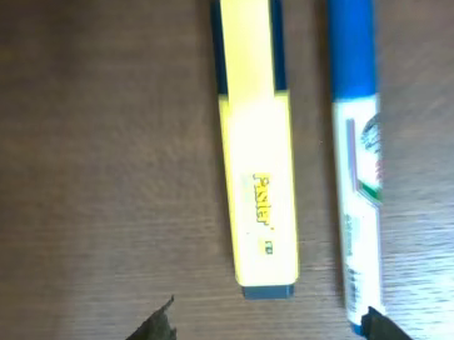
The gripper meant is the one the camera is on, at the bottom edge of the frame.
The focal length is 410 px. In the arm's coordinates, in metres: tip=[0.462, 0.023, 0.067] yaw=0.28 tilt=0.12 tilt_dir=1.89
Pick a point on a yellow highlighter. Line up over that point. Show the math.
Yellow highlighter: at (245, 10)
Going straight down, the gripper lands at: (273, 225)
Error right in the image ~ -0.009 m
Error up in the image ~ 0.077 m
Image right, in the arm's axes = (cos(yaw), sin(yaw)) = (cos(0.28), sin(0.28)) = (0.961, 0.276)
Image up, in the arm's axes = (-sin(yaw), cos(yaw)) = (-0.276, 0.961)
Move = error right * image right + error up * image up = -0.009 * (0.961, 0.276) + 0.077 * (-0.276, 0.961) = (-0.030, 0.072) m
Target = tip + move = (0.462, 0.023) + (-0.030, 0.072) = (0.432, 0.095) m
Length of the move = sqrt((-0.030)**2 + 0.072**2) = 0.078 m
Already lined up (within 0.02 m)? 0.078 >= 0.02, so no
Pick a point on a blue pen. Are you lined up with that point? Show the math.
Blue pen: at (352, 33)
Going straight down, the gripper lands at: (273, 225)
Error right in the image ~ 0.025 m
Error up in the image ~ 0.070 m
Image right, in the arm's axes = (cos(yaw), sin(yaw)) = (cos(0.28), sin(0.28)) = (0.961, 0.276)
Image up, in the arm's axes = (-sin(yaw), cos(yaw)) = (-0.276, 0.961)
Move = error right * image right + error up * image up = 0.025 * (0.961, 0.276) + 0.070 * (-0.276, 0.961) = (0.005, 0.074) m
Target = tip + move = (0.462, 0.023) + (0.005, 0.074) = (0.467, 0.097) m
Length of the move = sqrt(0.005**2 + 0.074**2) = 0.074 m
Lined up (within 0.02 m)? 0.074 >= 0.02, so no
